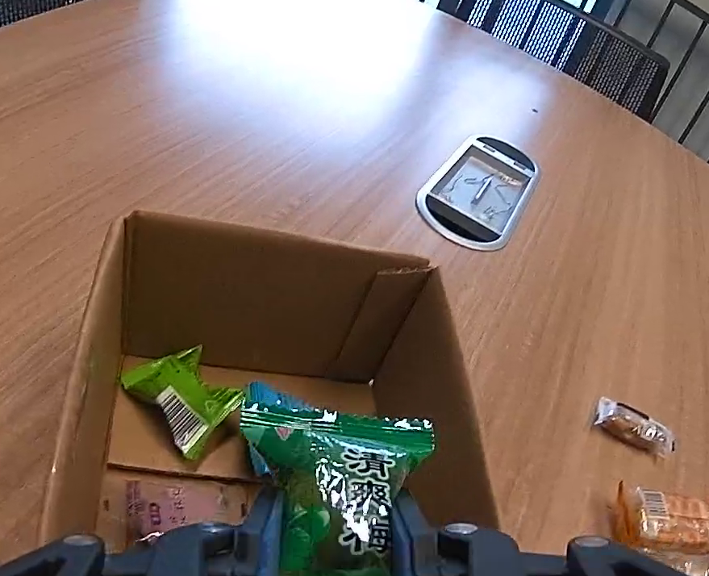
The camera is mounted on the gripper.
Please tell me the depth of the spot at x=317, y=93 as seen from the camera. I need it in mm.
It's roughly 647 mm from the lens.

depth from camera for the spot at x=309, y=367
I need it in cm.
Roughly 34.2 cm.

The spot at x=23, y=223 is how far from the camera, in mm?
I'd say 382 mm.

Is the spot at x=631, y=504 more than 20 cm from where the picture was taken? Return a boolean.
True

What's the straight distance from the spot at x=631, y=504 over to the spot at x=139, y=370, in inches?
11.9 in

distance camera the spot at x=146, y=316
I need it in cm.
Roughly 30.1 cm.

